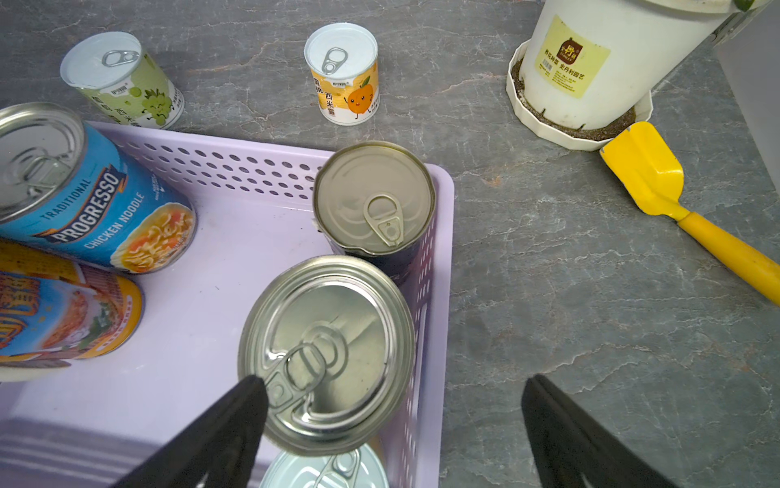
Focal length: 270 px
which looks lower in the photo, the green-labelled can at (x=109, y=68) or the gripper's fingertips the gripper's fingertips
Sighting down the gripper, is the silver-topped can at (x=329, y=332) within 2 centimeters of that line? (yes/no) no
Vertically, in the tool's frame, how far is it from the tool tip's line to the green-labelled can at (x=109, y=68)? 10.6 centimeters up
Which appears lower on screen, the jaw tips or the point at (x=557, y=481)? the point at (x=557, y=481)
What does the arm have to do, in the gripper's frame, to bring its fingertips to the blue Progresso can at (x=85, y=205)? 20.5 centimeters to the left, then 2.4 centimeters up, then 10.6 centimeters forward
